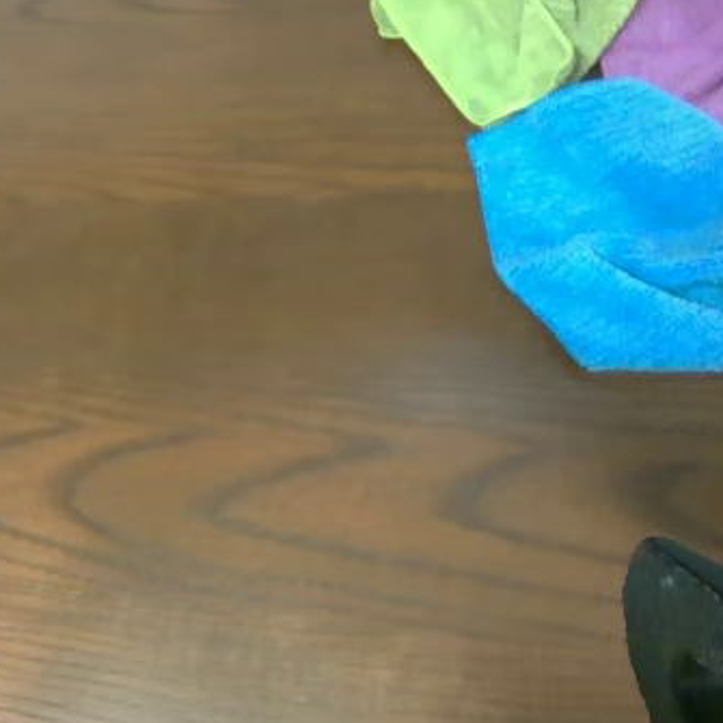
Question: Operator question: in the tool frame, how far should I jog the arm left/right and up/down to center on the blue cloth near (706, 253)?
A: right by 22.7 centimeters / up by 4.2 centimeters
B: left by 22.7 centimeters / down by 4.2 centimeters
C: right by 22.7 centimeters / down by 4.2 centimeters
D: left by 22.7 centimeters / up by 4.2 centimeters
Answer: C: right by 22.7 centimeters / down by 4.2 centimeters

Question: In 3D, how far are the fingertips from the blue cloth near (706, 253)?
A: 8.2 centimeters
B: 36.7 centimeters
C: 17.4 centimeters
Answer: B: 36.7 centimeters

